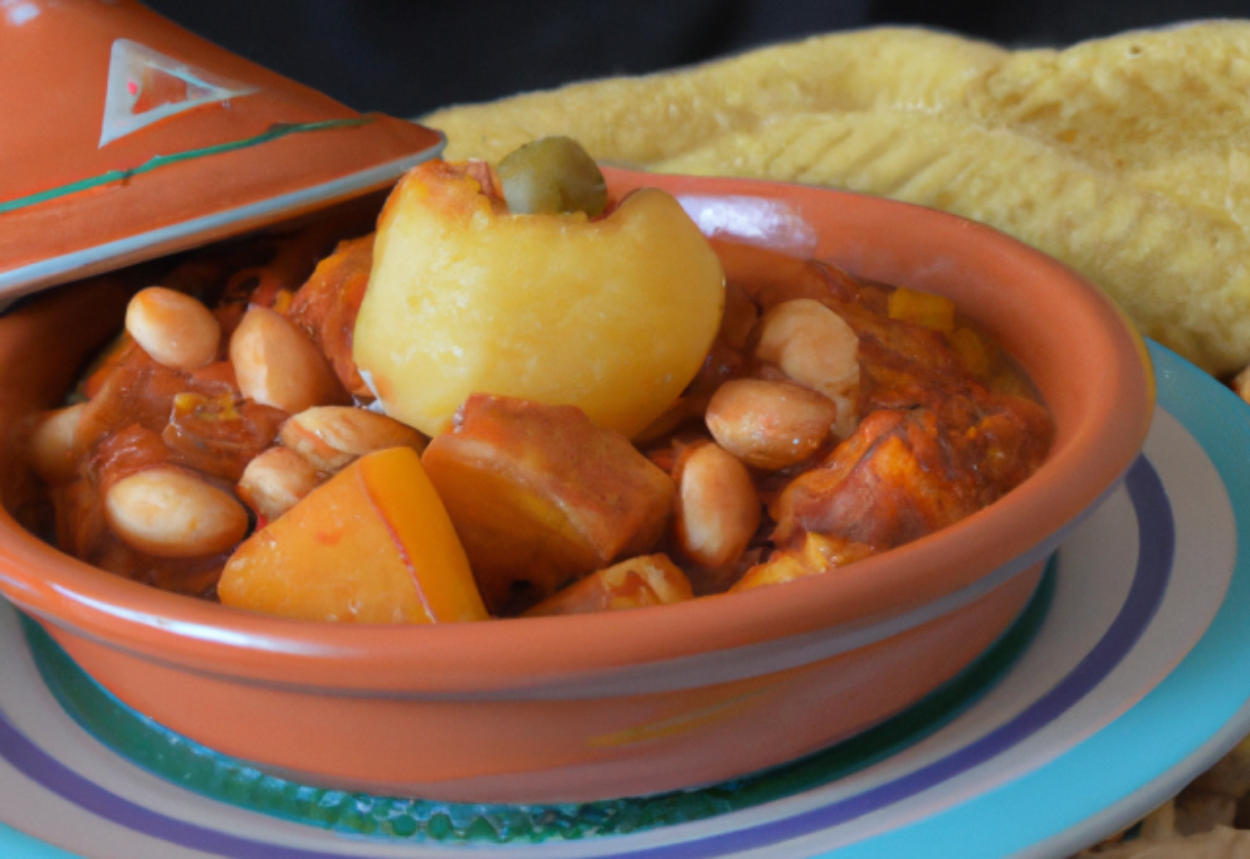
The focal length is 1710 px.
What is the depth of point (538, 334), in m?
0.293
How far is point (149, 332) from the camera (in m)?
0.323
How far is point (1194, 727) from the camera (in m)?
0.263
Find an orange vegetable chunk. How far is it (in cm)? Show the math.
Pixel: (360, 553)
Edges: (225, 569), (458, 541)
Apparent size = sqrt((458 - 225)^2 + (569 - 541)^2) = 235 px
Physical size: about 3.6 cm
Distance = focal length * physical size / apparent size = 1710 * 3.6 / 235 = 26.2 cm
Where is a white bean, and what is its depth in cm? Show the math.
Pixel: (344, 436)
Edges: (280, 436), (422, 436)
Apparent size = 422 - 280 = 142 px
Physical size: about 2.5 cm
Distance = focal length * physical size / apparent size = 1710 * 2.5 / 142 = 30.1 cm
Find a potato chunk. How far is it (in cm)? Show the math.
Pixel: (534, 303)
Edges: (366, 295), (721, 307)
Apparent size = sqrt((721 - 366)^2 + (307 - 295)^2) = 355 px
Physical size: about 6.2 cm
Distance = focal length * physical size / apparent size = 1710 * 6.2 / 355 = 29.9 cm
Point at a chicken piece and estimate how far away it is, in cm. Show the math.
Pixel: (915, 471)
Edges: (778, 522), (1047, 422)
Apparent size = sqrt((1047 - 778)^2 + (522 - 422)^2) = 287 px
Physical size: about 4.7 cm
Distance = focal length * physical size / apparent size = 1710 * 4.7 / 287 = 28.0 cm
